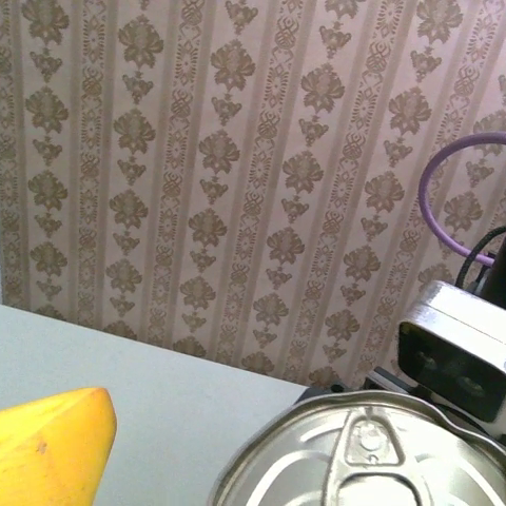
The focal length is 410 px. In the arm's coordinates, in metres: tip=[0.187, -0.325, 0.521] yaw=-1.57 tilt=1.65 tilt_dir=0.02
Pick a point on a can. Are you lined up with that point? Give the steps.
Can: at (366, 447)
Spot straight below the gripper: (306, 451)
Gap right in the image: about 0.014 m
Gap up in the image: about 0.000 m
Image right, in the arm's axes = (cos(yaw), sin(yaw)) = (cos(-1.57), sin(-1.57)) = (0.001, -1.000)
Image up, in the arm's axes = (-sin(yaw), cos(yaw)) = (1.000, 0.001)
Move = gap right * image right + gap up * image up = 0.014 * (0.001, -1.000) + 0.000 * (1.000, 0.001) = (0.000, -0.014) m
Target = tip + move = (0.187, -0.325) + (0.000, -0.014) = (0.187, -0.339) m
Distance to move = sqrt(0.000^2 + (-0.014)^2) = 0.014 m
Lined up (within 0.02 m)? 0.014 < 0.02, so yes
